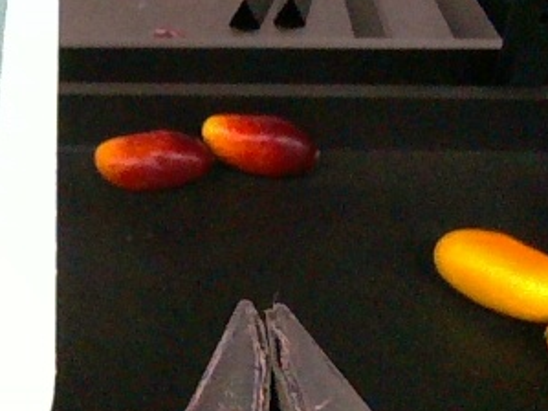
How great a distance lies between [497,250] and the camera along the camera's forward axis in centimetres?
64.0

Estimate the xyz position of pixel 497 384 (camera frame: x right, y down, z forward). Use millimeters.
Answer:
(172, 138, 594)

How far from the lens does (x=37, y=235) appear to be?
0.191 meters

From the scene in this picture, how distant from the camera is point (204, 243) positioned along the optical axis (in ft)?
2.296

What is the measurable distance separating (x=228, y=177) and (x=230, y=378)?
0.709 meters

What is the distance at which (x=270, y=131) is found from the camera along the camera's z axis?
2.521 feet

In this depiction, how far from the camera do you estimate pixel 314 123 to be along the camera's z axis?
810 millimetres

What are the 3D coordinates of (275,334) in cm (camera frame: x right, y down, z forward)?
(0.0, 1.6, 9.0)

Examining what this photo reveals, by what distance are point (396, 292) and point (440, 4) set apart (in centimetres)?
61.6

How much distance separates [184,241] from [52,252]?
0.512m

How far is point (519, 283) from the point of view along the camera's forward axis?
0.618 metres

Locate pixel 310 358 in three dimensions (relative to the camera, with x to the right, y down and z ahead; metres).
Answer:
(0.004, 0.018, 0.088)

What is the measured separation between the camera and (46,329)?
6.87 inches

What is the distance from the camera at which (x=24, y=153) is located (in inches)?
8.15

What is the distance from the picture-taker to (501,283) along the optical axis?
2.045 feet

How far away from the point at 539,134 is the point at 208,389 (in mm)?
819
